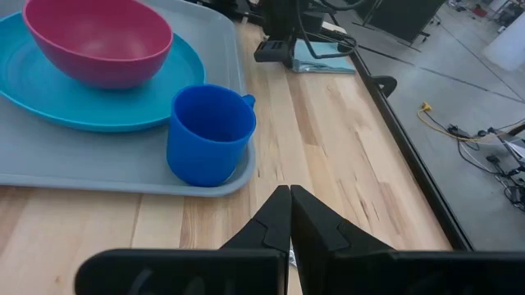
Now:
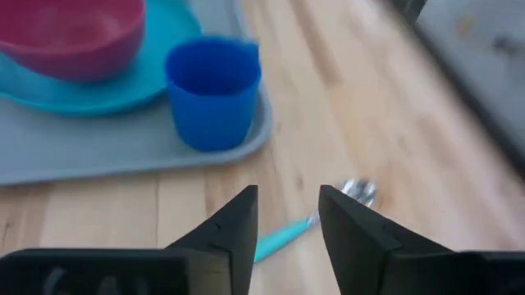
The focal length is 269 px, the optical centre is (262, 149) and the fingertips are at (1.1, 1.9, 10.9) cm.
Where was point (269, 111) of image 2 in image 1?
[253, 159]
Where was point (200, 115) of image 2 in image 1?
[196, 152]
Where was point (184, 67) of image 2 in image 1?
[190, 106]
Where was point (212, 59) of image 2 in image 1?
[215, 106]
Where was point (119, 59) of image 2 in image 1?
[136, 78]
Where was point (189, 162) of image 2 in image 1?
[174, 191]
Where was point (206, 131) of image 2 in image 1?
[196, 166]
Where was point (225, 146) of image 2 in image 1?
[208, 182]
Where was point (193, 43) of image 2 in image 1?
[204, 89]
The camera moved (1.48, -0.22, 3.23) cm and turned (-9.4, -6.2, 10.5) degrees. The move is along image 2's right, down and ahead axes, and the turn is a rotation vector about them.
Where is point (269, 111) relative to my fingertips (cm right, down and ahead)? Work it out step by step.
Match in image 1: (253, 159)
Lens distortion: small
Without the rotation = (253, 159) rotated by (9.4, 6.2, -10.5) degrees = (280, 114)
Parallax in x = 280 - 269 = 11 px
Pixels from centre = 280 - 262 = 18 px
Depth = (focal length × move right - pixels from centre × move ahead) / parallax = (269 × 1.48 - 18 × 3.23) / 11 = (398.12 - 58.14) / 11 = 339.98 / 11 = 30.9 cm
Right of the camera = (x - centre x) × depth / focal length = (269 - 262) × 30.9 / 269 = 0.8 cm
Down from the camera = (y - centre y) × depth / focal length = (111 - 149) × 30.9 / 269 = -4.4 cm
Offset = (right, down, depth) - fingertips = (0.8, -4.4, 30.9) - (1.1, 1.9, 10.9) = (-0.3, -6.3, 20.0) cm
Between the fingers? no
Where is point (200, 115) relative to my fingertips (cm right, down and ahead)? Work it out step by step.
Match in image 1: (196, 152)
Lens distortion: small
Without the rotation = (196, 152) rotated by (9.4, 6.2, -10.5) degrees = (223, 117)
Parallax in x = 223 - 200 = 23 px
Pixels from centre = 223 - 262 = -39 px
Depth = (focal length × move right - pixels from centre × move ahead) / parallax = (269 × 1.48 - (-39) × 3.23) / 23 = (398.12 - (-125.97)) / 23 = 524.09 / 23 = 22.8 cm
Right of the camera = (x - centre x) × depth / focal length = (200 - 262) × 22.8 / 269 = -5.3 cm
Down from the camera = (y - centre y) × depth / focal length = (115 - 149) × 22.8 / 269 = -2.9 cm
Offset = (right, down, depth) - fingertips = (-5.3, -2.9, 22.8) - (1.1, 1.9, 10.9) = (-6.4, -4.8, 11.9) cm
Between the fingers? no
